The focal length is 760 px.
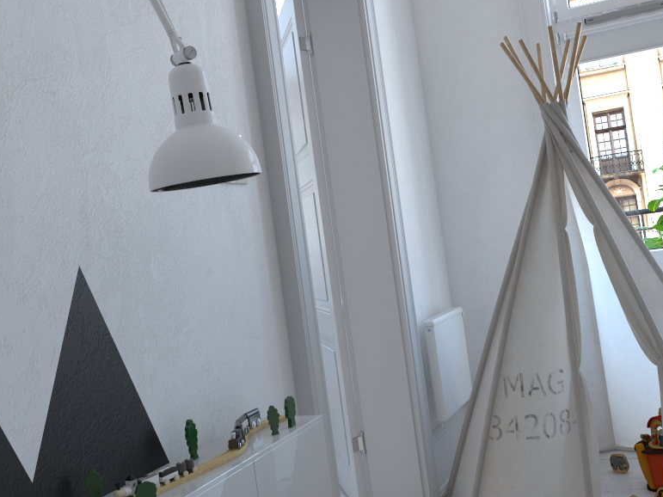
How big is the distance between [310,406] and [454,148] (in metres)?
1.86

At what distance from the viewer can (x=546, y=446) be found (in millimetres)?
2463

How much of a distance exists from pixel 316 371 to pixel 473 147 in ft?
5.83

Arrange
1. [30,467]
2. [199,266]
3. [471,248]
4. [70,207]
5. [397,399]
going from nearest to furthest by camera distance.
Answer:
[30,467] < [70,207] < [199,266] < [397,399] < [471,248]

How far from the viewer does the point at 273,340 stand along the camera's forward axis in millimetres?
2005

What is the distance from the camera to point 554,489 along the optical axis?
2.39 meters

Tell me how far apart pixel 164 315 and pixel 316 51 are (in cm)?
163

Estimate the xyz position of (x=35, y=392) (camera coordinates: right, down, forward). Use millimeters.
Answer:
(-483, 235, 1273)

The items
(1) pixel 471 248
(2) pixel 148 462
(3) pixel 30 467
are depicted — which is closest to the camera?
(3) pixel 30 467

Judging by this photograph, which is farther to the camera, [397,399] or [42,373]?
[397,399]

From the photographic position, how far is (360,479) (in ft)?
9.61

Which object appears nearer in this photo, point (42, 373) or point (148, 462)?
point (42, 373)

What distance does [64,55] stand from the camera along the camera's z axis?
1.43m

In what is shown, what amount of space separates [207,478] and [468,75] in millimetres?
2589

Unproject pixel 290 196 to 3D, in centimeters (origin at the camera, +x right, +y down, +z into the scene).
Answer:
(-11, -14, 209)

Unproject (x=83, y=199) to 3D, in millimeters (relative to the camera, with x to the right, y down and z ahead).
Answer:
(-458, -90, 1428)

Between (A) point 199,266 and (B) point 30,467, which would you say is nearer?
(B) point 30,467

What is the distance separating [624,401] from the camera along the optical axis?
3098 millimetres

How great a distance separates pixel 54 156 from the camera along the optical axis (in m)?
1.37

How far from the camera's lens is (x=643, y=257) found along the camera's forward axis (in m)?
2.63

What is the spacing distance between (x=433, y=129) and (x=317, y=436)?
2.14 metres

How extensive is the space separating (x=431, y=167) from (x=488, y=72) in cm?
51

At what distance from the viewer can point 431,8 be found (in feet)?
11.7
